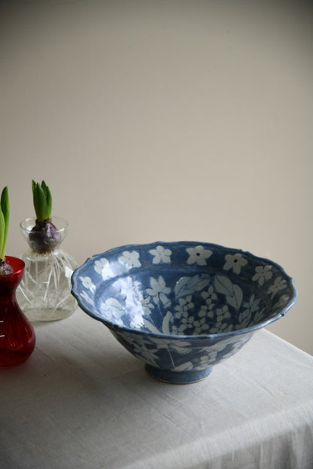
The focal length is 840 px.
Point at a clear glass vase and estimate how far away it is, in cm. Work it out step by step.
Location: (47, 277)
Edges: (47, 320), (53, 217)
Apparent span = sqrt((53 - 47)^2 + (320 - 217)^2) = 103 px
Actual span: about 15.8 cm
Depth = focal length * actual span / apparent span = 840 * 15.8 / 103 = 128.9 cm
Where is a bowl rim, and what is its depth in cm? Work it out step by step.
Location: (186, 337)
Edges: (73, 287), (296, 296)
Apparent span = sqrt((296 - 73)^2 + (296 - 287)^2) = 223 px
Actual span: about 28.0 cm
Depth = focal length * actual span / apparent span = 840 * 28.0 / 223 = 105.5 cm
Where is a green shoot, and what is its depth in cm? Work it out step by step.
Location: (41, 200)
Edges: (37, 182), (44, 219)
Apparent span = sqrt((44 - 37)^2 + (219 - 182)^2) = 38 px
Actual span: about 5.5 cm
Depth = focal length * actual span / apparent span = 840 * 5.5 / 38 = 121.6 cm
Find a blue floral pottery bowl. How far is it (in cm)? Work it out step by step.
Location: (183, 302)
Edges: (73, 294), (291, 305)
Apparent span = sqrt((291 - 73)^2 + (305 - 294)^2) = 218 px
Actual span: about 31.4 cm
Depth = focal length * actual span / apparent span = 840 * 31.4 / 218 = 121.0 cm
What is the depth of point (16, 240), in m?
1.36
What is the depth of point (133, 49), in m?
1.36
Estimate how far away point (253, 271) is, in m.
1.20
